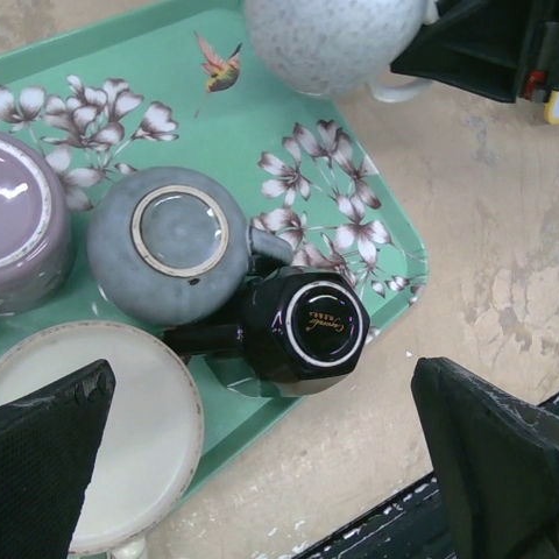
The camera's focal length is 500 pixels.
Toward the green flowered tray at 98,93: must the cream mug at 327,43 shift left or right in the frame?
left
With the cream mug at 327,43 as the reference, is the black mug at 290,325 down or up on screen?
down
The green flowered tray at 98,93 is the destination. Which way should the black mug at 290,325 be pushed: left or right?
left
Which vertical direction in the frame gets the green flowered tray at 98,93 over to the black mug at 290,325?
down
